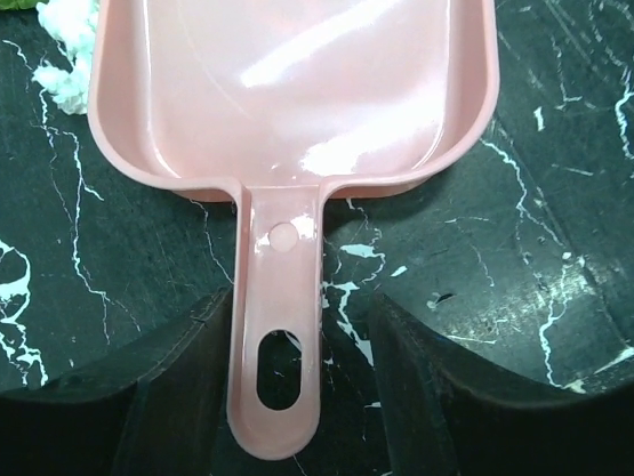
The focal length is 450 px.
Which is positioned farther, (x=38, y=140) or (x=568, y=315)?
(x=38, y=140)

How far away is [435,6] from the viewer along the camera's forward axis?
17.1 cm

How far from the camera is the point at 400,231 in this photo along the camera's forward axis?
6.66 inches

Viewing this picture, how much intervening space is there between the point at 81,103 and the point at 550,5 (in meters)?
0.187

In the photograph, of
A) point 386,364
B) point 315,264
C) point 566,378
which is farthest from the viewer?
point 566,378

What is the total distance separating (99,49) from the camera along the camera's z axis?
15.9cm

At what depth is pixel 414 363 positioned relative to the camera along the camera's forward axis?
0.087 m

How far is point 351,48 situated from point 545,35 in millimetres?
74

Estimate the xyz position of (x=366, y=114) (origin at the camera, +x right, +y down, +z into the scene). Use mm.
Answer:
(18, -46, 169)

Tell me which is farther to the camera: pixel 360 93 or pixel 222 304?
pixel 360 93

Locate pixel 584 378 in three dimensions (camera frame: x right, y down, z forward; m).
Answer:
(0.096, 0.050, 0.160)

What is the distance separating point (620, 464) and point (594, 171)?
157 millimetres

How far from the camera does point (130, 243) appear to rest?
0.177 meters

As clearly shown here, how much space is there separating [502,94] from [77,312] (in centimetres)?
18.6

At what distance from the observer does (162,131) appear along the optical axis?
0.576ft

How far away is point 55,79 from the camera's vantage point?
0.169 m

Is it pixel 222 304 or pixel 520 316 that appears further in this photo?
pixel 520 316

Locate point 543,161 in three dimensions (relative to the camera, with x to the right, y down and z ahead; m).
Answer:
(0.084, -0.028, 0.167)

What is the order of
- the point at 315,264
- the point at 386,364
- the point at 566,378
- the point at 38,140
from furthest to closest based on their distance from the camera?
the point at 38,140 → the point at 566,378 → the point at 315,264 → the point at 386,364

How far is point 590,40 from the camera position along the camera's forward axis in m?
0.170

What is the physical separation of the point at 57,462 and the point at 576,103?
189mm

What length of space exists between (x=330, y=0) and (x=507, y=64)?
7.2cm

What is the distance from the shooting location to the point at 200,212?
176 millimetres
